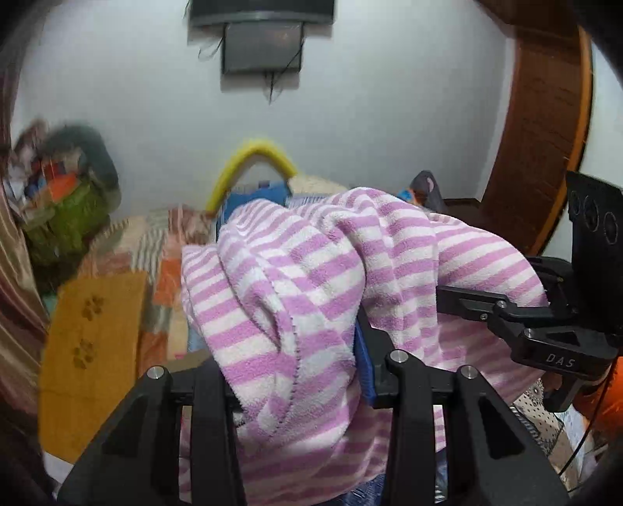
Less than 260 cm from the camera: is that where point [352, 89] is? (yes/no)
yes

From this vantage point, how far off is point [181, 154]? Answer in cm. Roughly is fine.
109

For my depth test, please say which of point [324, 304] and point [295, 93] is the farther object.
point [295, 93]

